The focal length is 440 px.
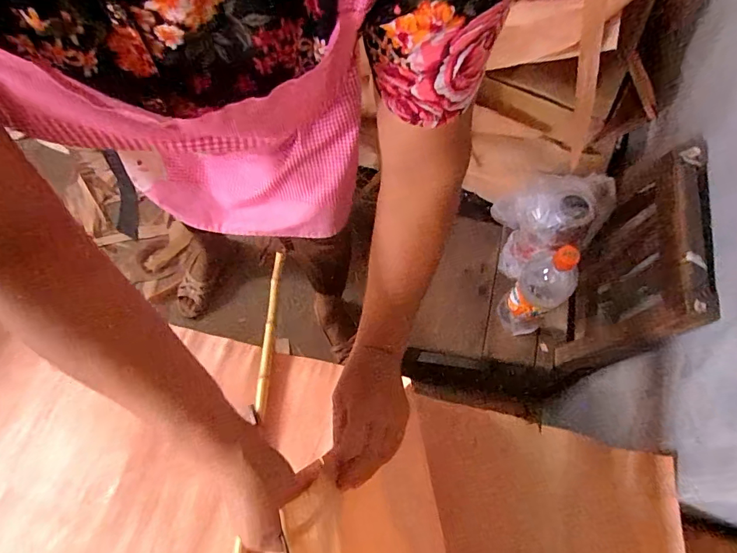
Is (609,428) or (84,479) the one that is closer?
(84,479)

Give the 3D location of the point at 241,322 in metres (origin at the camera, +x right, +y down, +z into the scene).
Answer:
(-0.349, 0.126, 1.208)

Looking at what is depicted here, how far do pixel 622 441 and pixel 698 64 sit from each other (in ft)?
2.052

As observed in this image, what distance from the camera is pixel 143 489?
1.985 ft

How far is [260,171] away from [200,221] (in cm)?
14.8

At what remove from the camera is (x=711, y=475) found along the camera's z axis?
1.612 feet

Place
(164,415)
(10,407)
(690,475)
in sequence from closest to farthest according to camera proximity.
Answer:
1. (164,415)
2. (690,475)
3. (10,407)

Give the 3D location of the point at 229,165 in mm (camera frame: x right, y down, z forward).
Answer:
(-229, -182, 726)

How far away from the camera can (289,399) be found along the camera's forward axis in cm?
65.9

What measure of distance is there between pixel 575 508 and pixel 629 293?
330 mm

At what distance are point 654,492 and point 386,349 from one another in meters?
0.418

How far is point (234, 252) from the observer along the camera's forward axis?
4.008ft

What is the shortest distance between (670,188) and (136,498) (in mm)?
876

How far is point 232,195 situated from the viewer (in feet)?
2.471

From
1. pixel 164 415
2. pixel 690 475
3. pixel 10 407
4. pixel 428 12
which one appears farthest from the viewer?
pixel 10 407

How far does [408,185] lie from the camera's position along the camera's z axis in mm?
413

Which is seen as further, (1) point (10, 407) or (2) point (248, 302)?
(2) point (248, 302)

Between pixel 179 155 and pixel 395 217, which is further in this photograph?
pixel 179 155

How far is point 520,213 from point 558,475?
16.44 inches

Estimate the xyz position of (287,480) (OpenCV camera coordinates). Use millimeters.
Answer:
(-64, 160, 345)

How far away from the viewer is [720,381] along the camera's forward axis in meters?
0.504

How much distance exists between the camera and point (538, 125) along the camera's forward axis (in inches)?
33.04

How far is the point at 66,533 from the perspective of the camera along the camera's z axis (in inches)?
22.99
